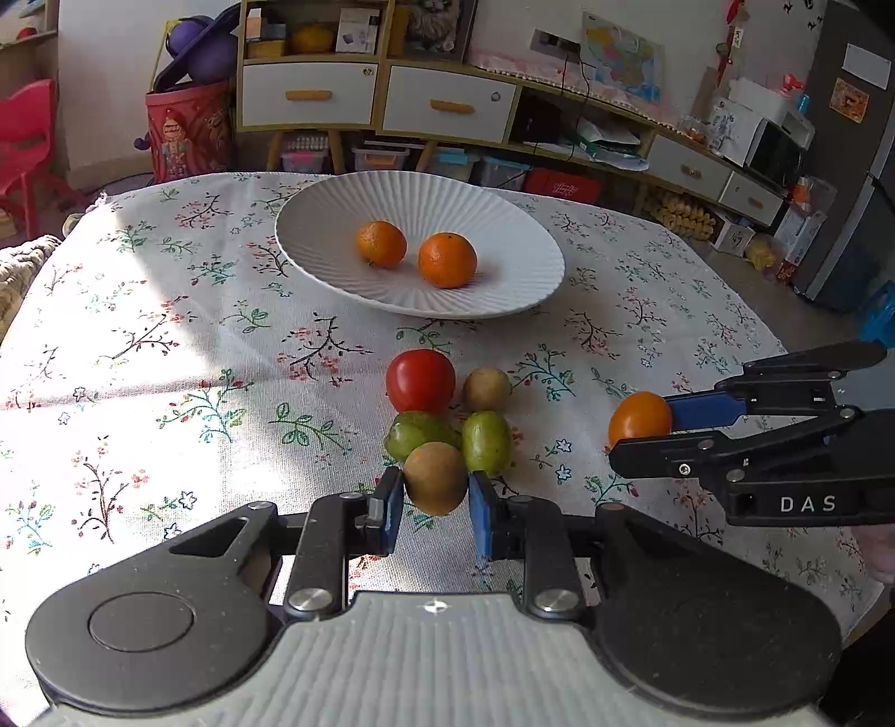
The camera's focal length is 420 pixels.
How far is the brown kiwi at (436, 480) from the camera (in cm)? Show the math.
Real span ~ 2.8 cm
Edges: (428, 442), (444, 515)
Span in pixels = sqrt((444 - 428)**2 + (515 - 442)**2) = 75 px
Depth = focal length * real span / span in pixels = 420 * 2.8 / 75 = 15.7 cm
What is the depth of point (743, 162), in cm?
117.4
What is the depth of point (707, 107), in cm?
122.4
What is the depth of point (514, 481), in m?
0.209
